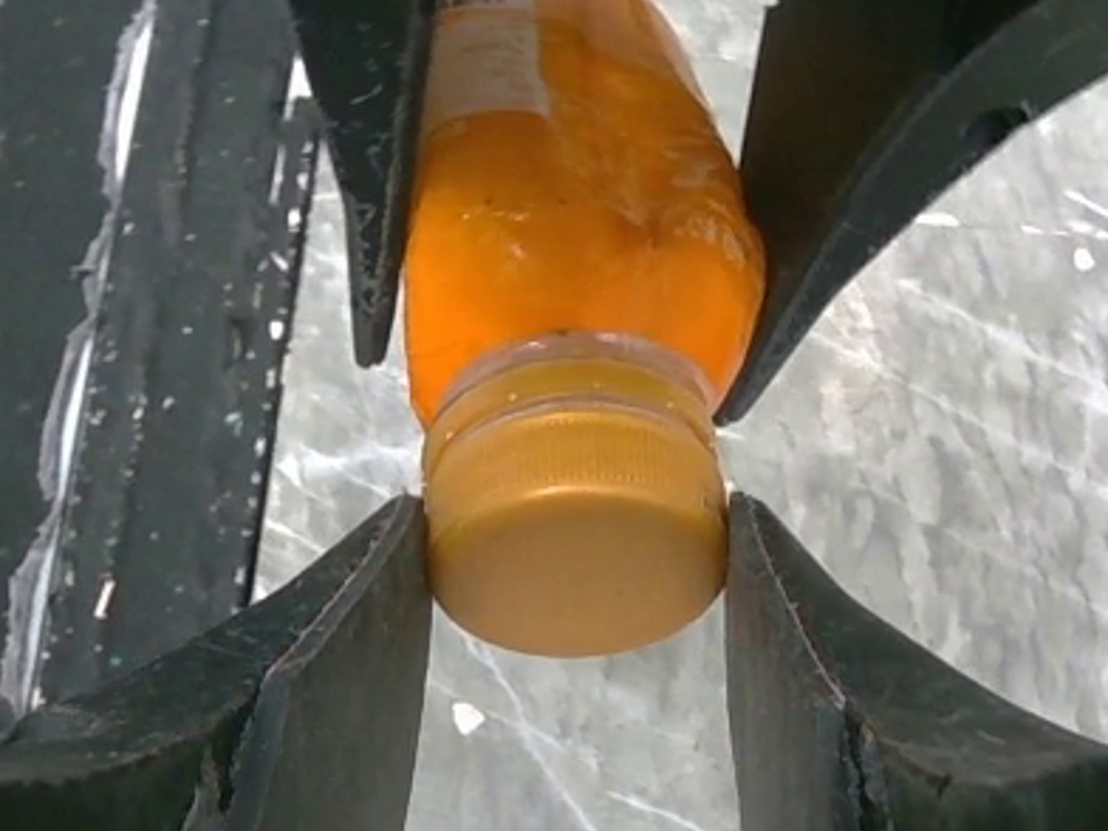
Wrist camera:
The width across the cap works out to 1.4 inches.
In the real scene, the stubby orange plastic bottle near [583, 255] and the cap near [572, 467] are separated by 1.3 inches, point to point.
